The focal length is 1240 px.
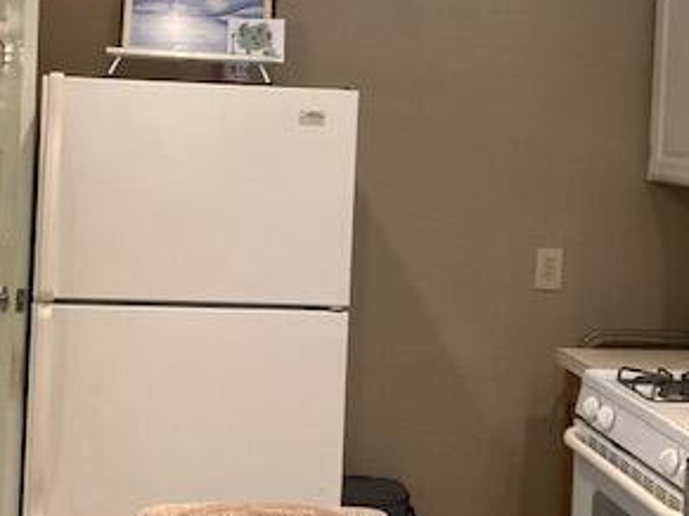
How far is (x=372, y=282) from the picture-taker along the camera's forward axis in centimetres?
354

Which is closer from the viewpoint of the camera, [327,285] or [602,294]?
[327,285]

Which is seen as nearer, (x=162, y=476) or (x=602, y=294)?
(x=162, y=476)

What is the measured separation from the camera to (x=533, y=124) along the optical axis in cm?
358

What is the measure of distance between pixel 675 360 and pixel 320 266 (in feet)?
3.53

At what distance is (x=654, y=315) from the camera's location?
145 inches

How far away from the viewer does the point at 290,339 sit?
2.91 metres

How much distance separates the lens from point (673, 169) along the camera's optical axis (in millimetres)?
3453

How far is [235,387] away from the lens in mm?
2896

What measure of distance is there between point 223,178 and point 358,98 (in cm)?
51

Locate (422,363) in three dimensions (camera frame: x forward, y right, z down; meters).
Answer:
(3.59, 0.22, 0.29)

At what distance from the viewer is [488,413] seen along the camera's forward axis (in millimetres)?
3635

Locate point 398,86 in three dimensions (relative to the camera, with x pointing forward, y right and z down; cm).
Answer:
(350, 15, -49)

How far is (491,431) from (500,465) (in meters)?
0.10

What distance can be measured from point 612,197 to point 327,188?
1086mm

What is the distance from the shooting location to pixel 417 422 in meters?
3.60

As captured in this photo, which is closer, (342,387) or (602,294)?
(342,387)

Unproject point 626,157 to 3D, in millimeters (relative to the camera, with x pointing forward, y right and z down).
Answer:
(3631, 808, -293)

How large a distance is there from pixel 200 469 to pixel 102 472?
223 mm

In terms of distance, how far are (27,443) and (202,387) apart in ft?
1.39

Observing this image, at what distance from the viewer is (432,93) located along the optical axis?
139 inches
